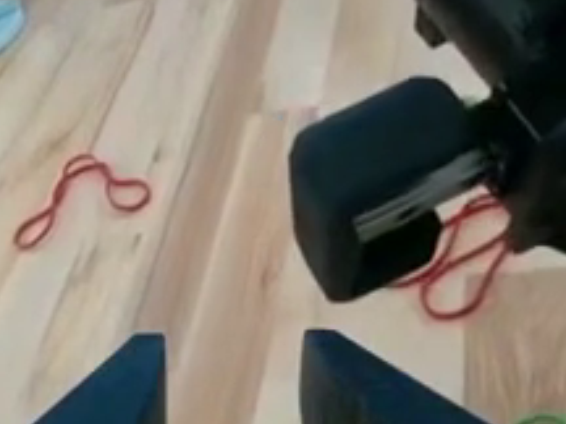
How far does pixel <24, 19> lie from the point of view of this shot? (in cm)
Somewhere near 75.7 cm.
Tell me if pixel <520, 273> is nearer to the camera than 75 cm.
Yep.
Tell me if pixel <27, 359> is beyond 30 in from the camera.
Nope.
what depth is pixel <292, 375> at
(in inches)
About 15.3 in.
